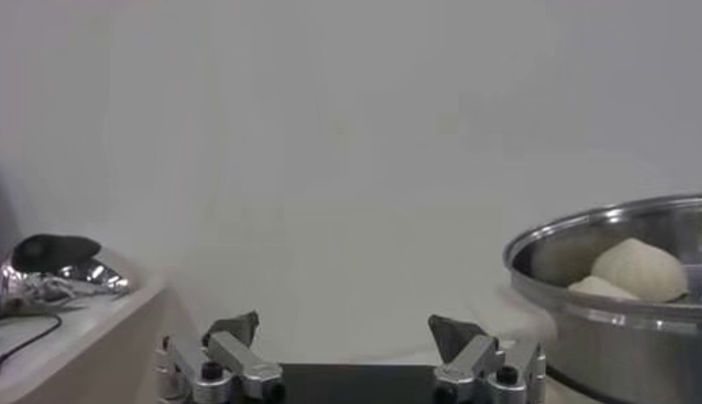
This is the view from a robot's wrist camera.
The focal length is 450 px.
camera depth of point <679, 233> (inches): 18
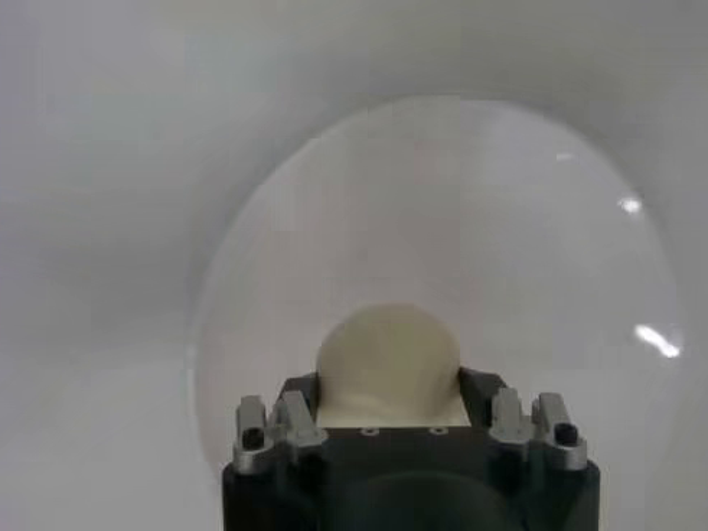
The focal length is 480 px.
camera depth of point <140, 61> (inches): 11
